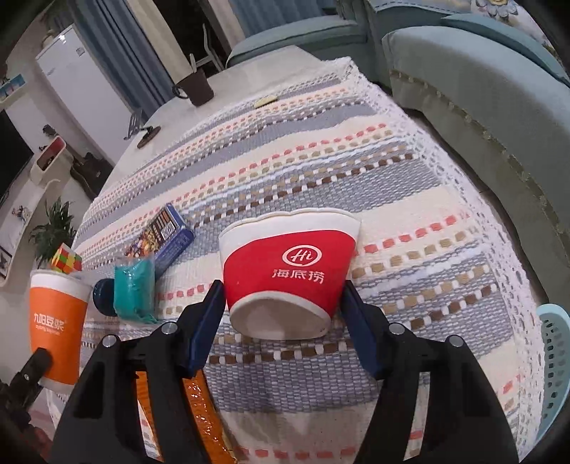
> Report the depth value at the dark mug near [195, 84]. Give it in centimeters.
43.9 cm.
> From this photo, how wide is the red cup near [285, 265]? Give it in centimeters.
6.6 cm.
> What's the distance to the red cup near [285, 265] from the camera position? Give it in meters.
0.103 m.
